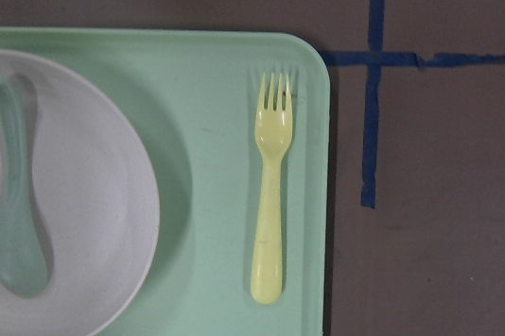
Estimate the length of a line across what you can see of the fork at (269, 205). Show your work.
Actual size: about 15.7 cm
Edge pixels: (265, 303), (275, 77)
Size in pixels = sqrt((275 - 265)^2 + (303 - 77)^2) = 226 px
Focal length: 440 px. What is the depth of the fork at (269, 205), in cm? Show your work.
Depth = focal length * actual size / size in pixels = 440 * 15.7 / 226 = 30.6 cm
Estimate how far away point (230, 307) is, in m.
0.314
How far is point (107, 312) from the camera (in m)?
0.308
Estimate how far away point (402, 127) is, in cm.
30.1
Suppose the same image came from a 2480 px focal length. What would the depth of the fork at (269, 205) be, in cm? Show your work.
Depth = focal length * actual size / size in pixels = 2480 * 15.7 / 226 = 172.3 cm
